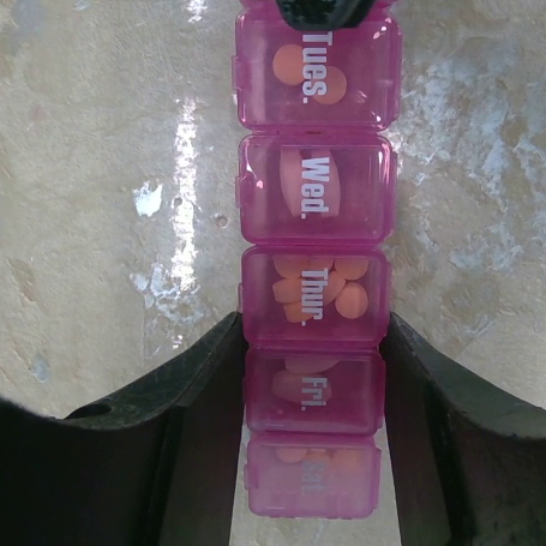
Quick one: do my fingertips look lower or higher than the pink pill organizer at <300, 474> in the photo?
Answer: higher
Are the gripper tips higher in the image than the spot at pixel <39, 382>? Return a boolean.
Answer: true
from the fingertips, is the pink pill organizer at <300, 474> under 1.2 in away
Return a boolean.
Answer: false
